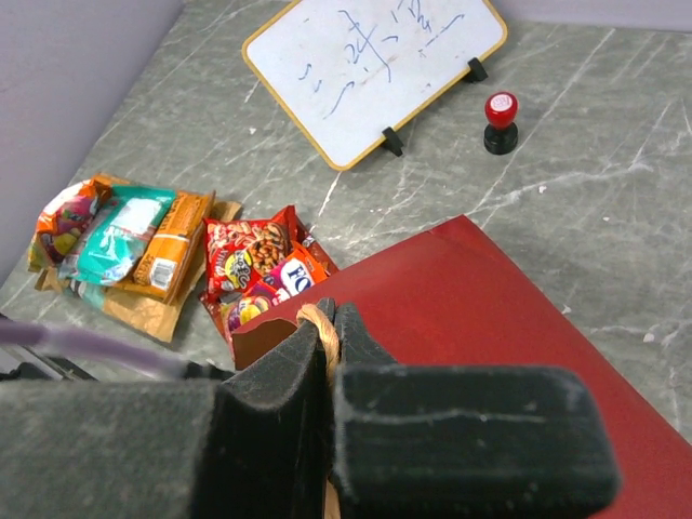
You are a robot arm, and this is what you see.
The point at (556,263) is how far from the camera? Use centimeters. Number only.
46.9
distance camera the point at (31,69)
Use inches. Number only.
27.2
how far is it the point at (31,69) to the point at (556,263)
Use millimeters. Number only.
847
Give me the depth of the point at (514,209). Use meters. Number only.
0.505
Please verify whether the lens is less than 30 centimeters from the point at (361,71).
No
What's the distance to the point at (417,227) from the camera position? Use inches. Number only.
20.9
